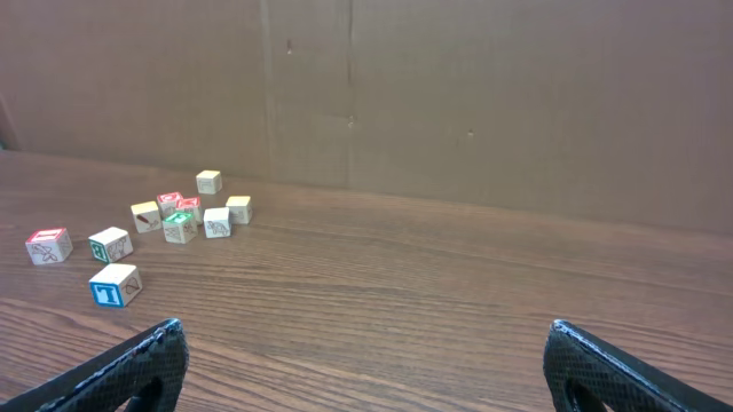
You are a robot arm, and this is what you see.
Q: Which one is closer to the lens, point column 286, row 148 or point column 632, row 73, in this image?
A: point column 632, row 73
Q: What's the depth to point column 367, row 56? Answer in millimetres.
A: 559 mm
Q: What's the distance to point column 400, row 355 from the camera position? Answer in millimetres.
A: 324 mm
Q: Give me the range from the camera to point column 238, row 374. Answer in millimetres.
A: 302 mm
